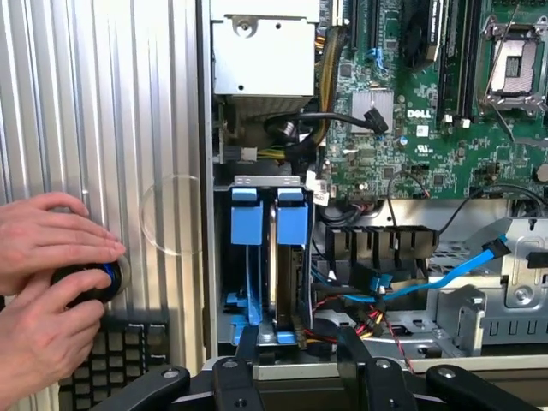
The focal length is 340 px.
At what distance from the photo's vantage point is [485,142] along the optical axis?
0.376 meters

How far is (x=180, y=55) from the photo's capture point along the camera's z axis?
0.365 m

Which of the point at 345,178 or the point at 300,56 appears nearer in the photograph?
the point at 300,56

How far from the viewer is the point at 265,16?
0.667ft

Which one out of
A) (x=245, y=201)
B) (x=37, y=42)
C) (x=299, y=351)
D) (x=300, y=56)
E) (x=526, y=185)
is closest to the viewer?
(x=300, y=56)

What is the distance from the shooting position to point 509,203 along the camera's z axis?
16.04 inches

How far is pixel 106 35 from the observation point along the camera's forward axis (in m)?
0.357

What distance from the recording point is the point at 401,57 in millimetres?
355

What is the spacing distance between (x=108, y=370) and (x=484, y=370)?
375 millimetres

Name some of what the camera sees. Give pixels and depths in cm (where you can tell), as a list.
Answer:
- flat blue data cable (467, 265)
- disk (290, 258): 24.4 cm
- blue ring (109, 270)
- green motherboard (445, 145): 37.3 cm
- ribbed silver metal panel (138, 103): 37.1 cm
- grey steel drive cage (266, 181): 22.8 cm

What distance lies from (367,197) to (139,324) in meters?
0.296

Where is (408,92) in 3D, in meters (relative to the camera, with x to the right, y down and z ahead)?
(0.145, -0.127, 0.361)

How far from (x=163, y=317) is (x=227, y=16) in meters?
0.337

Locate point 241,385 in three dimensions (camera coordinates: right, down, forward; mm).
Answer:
(-8, 45, 86)

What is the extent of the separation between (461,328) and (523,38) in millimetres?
315

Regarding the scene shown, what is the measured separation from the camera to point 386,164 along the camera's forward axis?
0.372 meters

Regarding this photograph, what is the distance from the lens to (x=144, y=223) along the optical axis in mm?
390

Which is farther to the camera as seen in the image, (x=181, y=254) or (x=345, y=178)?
(x=181, y=254)
